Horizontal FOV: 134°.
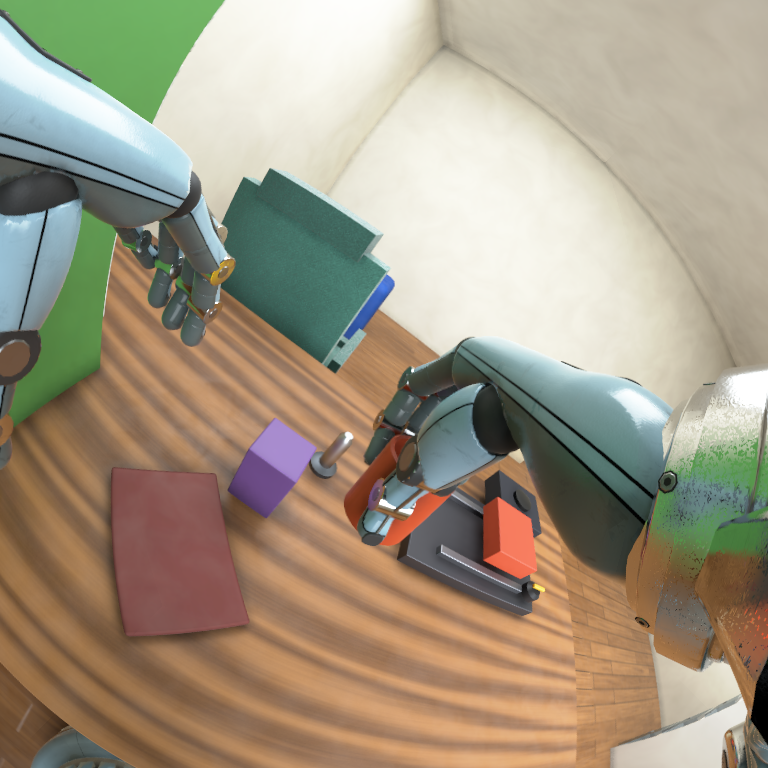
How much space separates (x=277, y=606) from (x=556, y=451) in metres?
0.356

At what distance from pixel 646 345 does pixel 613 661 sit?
119.77 inches

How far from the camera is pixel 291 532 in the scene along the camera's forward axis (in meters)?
0.369

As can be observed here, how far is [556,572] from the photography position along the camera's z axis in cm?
61.9

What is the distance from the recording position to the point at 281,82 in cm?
110.4

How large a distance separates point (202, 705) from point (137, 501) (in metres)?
0.218

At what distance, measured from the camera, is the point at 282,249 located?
66.6 centimetres

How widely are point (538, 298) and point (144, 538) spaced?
127.74 inches

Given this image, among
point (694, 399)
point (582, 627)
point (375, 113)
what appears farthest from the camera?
point (375, 113)

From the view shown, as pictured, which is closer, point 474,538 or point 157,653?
point 157,653

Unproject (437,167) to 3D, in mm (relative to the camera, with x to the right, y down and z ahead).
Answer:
(478, -1935, 2464)

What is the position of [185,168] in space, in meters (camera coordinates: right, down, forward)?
(-0.063, -0.068, 0.075)

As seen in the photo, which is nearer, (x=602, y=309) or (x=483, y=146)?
(x=483, y=146)

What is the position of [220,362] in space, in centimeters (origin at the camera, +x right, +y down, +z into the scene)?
(-26.8, -3.5, 49.2)

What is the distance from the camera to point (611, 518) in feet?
0.156

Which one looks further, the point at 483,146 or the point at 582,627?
the point at 483,146

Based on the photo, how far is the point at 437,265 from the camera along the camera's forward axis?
9.513 ft

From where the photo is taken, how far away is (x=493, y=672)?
0.346 m

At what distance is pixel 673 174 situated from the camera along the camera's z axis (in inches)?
51.76

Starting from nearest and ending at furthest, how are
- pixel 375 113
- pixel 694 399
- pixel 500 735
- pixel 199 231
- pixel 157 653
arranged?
pixel 694 399, pixel 199 231, pixel 157 653, pixel 500 735, pixel 375 113

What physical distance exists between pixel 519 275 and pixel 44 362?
3183 mm

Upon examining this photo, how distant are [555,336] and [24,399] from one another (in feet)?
11.459

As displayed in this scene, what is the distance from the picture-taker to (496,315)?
299.5cm
